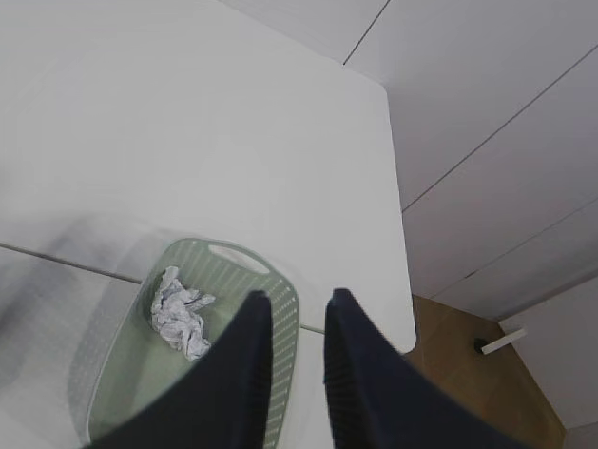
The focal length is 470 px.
> Verify: the basket near (281, 310) has smaller depth from the camera than the point at (326, 31). Write 1 for yes and 0 for no.
1
> What's the spatial distance between the point at (422, 312) and the basket near (281, 310), in centimetres? Roughly is fine. Tell me briefly.
~127 cm
> From where this photo was taken, how far away is the point at (422, 312), in centimetres? Roughly is fine. Tell me briefly.
About 166 cm.
> What depth would a depth sensor at the camera report for the point at (396, 272), in centimetres? Roughly is fine. Tell me briefly.
About 70 cm from the camera.
> In this picture, how far from the camera is the point at (409, 111), in centimetres? Roughly is fine. Tell me briefly.
About 104 cm.
